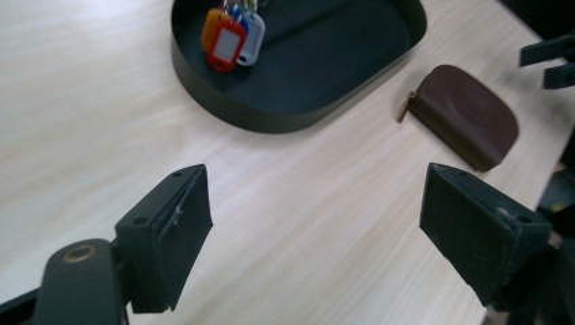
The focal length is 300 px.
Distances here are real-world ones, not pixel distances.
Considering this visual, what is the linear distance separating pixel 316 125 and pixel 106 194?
0.529 feet

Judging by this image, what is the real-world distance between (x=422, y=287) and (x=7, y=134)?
29.2 cm

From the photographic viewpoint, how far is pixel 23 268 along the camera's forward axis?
150mm

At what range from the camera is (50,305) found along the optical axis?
0.05 m

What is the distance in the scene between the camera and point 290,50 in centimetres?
27.7

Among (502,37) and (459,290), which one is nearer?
(459,290)

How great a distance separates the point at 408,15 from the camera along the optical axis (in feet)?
1.17

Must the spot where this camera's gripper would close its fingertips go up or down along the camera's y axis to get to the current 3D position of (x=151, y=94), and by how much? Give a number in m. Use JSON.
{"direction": "up", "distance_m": 0.058}

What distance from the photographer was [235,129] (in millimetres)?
223

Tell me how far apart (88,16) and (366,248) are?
0.900 feet

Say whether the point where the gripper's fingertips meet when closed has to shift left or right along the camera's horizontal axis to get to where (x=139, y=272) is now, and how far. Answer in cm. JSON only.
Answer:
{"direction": "left", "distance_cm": 4.3}

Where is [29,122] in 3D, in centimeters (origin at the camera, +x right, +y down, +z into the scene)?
(-15.9, -2.5, 17.9)

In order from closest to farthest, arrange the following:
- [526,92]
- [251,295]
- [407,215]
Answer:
[251,295]
[407,215]
[526,92]

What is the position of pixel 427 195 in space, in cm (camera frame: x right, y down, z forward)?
(4.4, 1.0, 9.2)

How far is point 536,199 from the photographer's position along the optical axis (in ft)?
1.00

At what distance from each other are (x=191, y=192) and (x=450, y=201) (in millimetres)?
73

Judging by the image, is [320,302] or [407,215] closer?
[320,302]

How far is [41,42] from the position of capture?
0.20 meters

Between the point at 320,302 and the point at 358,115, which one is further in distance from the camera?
the point at 358,115

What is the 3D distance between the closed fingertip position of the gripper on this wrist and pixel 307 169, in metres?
0.12

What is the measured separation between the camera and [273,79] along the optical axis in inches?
10.08

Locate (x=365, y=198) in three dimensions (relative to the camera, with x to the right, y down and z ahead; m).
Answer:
(0.062, 0.029, 0.236)

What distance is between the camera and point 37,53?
19.9cm

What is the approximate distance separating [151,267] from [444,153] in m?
0.29

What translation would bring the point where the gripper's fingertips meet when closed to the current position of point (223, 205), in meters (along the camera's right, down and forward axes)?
(-0.053, 0.021, 0.083)

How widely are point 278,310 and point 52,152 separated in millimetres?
168

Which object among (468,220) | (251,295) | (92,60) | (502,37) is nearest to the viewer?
(468,220)
